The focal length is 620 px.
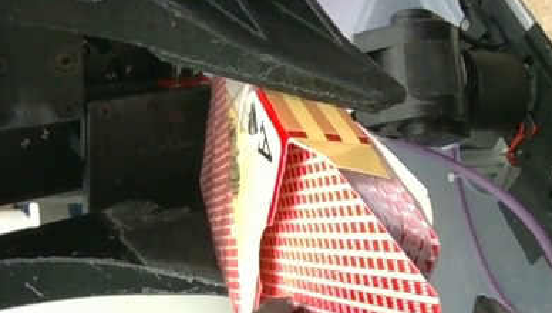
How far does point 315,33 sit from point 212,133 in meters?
0.055

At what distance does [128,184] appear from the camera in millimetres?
225

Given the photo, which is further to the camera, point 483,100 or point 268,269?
point 483,100

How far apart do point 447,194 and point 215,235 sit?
16.71 inches

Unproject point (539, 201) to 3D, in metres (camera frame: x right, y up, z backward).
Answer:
(0.209, -0.034, -0.465)

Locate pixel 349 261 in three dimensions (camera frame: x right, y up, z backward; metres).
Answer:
(0.015, -0.021, -0.122)

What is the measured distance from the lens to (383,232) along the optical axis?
11.2 cm

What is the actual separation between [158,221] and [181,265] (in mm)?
25

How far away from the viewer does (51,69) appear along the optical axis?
0.192 m

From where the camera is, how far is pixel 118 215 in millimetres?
221

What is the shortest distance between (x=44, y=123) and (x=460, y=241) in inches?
17.36

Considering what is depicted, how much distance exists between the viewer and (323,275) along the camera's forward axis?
13.1 cm

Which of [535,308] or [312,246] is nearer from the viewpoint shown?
[312,246]

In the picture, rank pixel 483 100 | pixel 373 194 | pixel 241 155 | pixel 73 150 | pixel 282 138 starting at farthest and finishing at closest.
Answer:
pixel 483 100 > pixel 73 150 > pixel 241 155 > pixel 282 138 > pixel 373 194

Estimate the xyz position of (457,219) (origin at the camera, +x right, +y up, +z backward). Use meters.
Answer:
(0.173, -0.060, -0.571)

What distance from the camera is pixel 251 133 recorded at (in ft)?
0.553

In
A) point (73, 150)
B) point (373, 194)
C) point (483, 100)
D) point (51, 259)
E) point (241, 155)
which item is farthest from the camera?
point (483, 100)

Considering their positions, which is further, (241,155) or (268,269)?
(241,155)

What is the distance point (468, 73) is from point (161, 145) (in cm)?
29.3

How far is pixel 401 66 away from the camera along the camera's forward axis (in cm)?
41.6

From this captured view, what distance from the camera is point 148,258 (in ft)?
0.658

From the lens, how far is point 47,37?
18.8cm

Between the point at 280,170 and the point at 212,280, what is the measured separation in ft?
0.221
